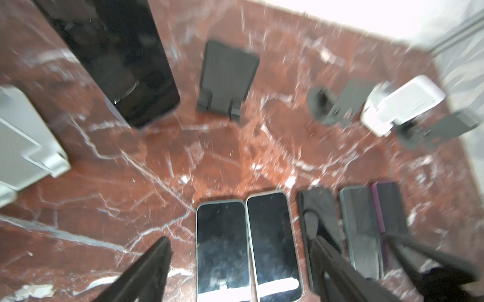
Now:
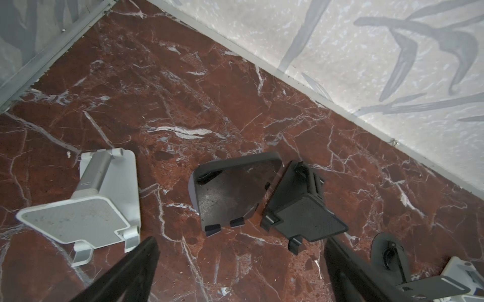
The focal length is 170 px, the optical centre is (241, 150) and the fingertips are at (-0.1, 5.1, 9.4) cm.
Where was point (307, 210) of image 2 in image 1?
[220, 58]
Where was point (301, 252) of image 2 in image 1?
[246, 124]
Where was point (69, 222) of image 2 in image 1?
out of view
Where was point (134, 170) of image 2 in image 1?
[31, 107]
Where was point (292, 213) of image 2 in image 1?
[212, 74]
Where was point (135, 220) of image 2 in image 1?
[55, 149]
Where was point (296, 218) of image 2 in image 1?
[218, 77]
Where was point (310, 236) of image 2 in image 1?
[240, 92]
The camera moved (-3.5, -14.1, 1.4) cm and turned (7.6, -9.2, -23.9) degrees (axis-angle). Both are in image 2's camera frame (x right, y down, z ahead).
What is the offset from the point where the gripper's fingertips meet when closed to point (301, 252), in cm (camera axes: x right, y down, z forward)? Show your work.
In image 1: (246, 124)
Lens distortion: small, but non-square pixels can throw off triangulation
Depth: about 27.7 cm
Right of the camera: about 9.9 cm
Down from the camera: about 15.5 cm
Offset = (right, down, depth) - fingertips = (9.9, 15.5, 27.7) - (-0.1, 5.1, 9.4) = (10.0, 10.4, 18.3) cm
Between the fingers? no
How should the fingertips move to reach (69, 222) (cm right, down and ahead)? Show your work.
In image 1: out of view, so can't triangulate
Depth: about 16.1 cm
Right of the camera: about -16.3 cm
Down from the camera: about 6.4 cm
Offset = (right, down, depth) - fingertips = (-16.3, 6.4, 16.1) - (-0.1, 5.1, 9.4) = (-16.2, 1.3, 6.7) cm
Between the fingers? no
